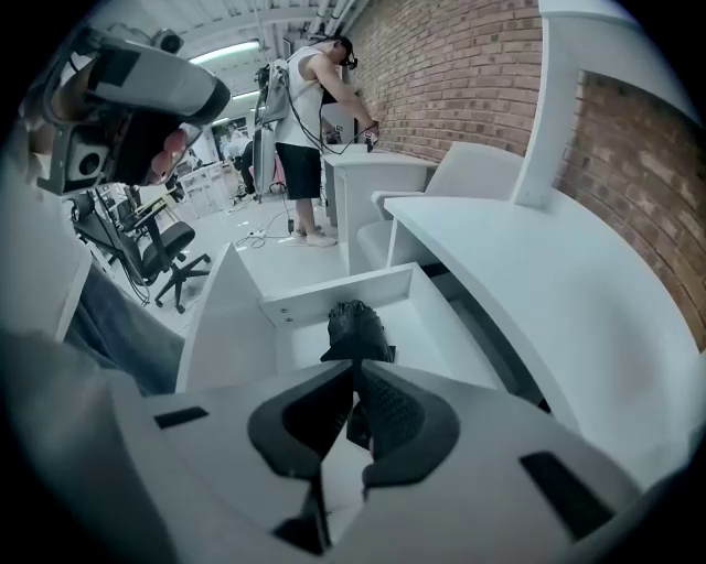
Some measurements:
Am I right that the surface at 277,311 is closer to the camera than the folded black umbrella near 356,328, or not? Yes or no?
no
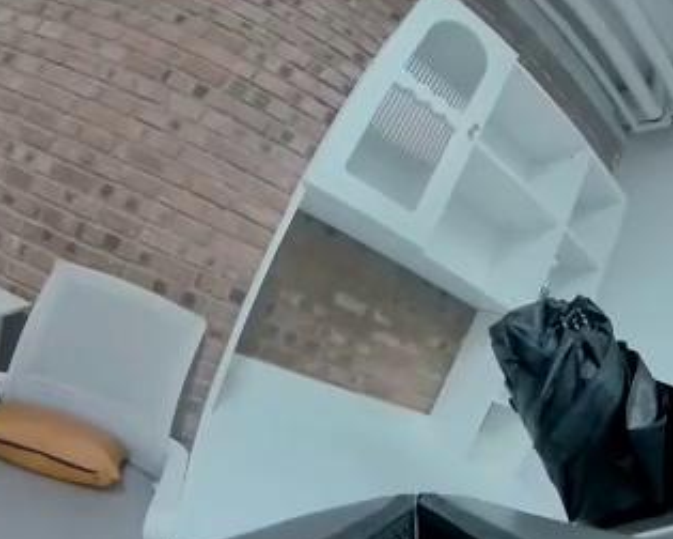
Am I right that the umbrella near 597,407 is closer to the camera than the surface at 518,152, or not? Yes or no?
yes
